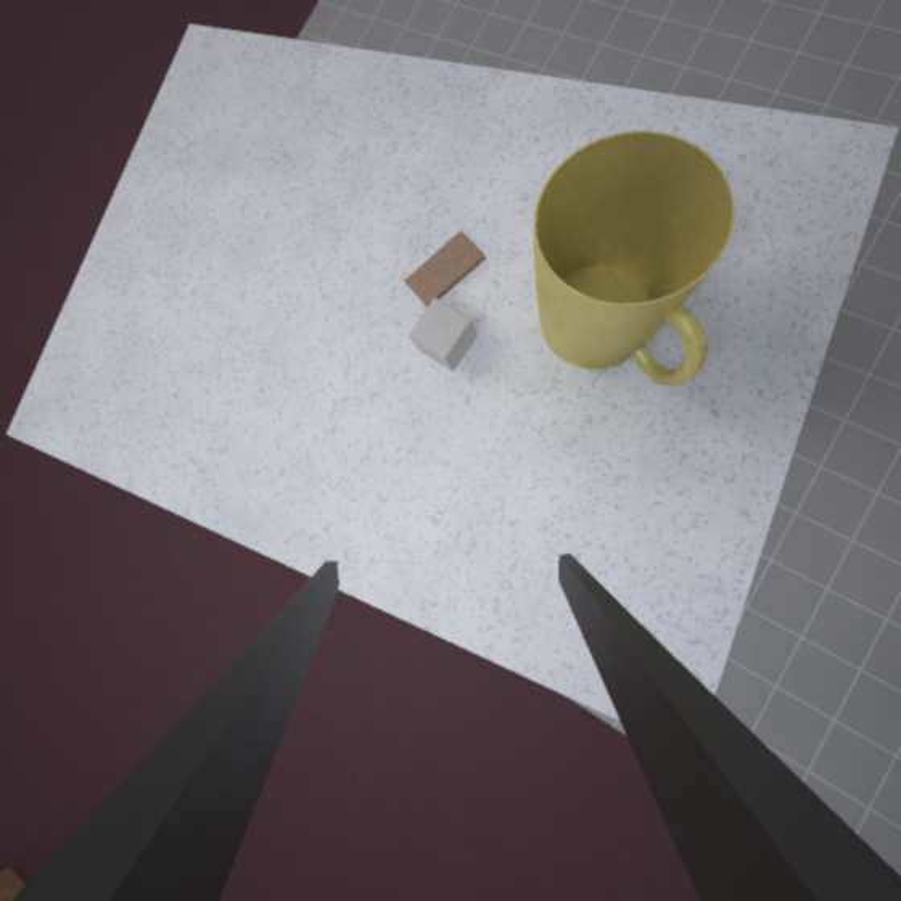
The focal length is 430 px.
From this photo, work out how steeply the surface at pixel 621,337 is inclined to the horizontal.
87 degrees.
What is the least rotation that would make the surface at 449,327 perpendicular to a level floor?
90 degrees.
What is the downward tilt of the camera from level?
77 degrees.
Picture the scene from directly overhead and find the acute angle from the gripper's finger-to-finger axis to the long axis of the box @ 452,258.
38 degrees.
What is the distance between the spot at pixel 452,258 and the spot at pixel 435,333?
0.07 m.
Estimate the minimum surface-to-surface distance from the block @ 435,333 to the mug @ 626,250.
0.04 m.
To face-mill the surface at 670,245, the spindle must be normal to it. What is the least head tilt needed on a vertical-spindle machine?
87 degrees.
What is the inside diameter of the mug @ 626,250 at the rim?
0.09 m.
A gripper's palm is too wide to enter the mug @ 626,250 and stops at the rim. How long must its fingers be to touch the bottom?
0.10 m.
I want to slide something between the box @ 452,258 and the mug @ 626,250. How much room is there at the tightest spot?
0.05 m.
